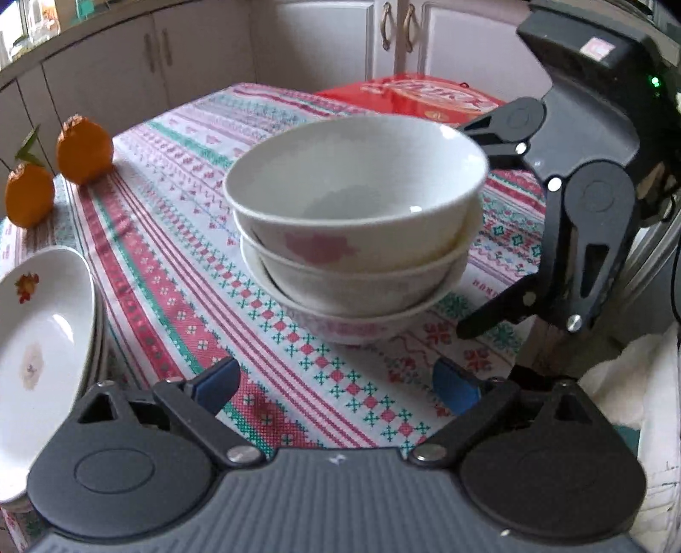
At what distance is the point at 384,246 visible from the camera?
0.094 meters

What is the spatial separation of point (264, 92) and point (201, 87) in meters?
0.697

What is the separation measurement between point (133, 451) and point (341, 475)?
1.67 inches

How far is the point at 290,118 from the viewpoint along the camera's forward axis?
37.3 cm

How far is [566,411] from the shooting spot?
0.075 m

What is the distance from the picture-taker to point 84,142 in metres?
0.260

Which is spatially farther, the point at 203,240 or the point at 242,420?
the point at 203,240

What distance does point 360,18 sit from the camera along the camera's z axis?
634mm

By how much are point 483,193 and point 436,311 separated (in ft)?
0.486

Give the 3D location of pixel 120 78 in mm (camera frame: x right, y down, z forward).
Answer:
(-678, -647, 650)

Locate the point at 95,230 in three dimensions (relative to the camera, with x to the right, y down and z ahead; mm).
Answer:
(-239, -55, 242)

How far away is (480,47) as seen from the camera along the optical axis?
1.712 ft

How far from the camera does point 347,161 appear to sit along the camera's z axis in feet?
0.549

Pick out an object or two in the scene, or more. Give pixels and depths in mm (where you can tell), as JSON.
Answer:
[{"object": "stacked plates", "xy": [38, 349]}, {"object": "patterned tablecloth", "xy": [178, 272], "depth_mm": 207}, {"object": "red box", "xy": [408, 98], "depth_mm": 454}]

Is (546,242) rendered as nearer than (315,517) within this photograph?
No

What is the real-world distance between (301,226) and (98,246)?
0.249 m

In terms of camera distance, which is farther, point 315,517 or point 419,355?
point 419,355

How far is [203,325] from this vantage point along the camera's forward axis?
0.180 m
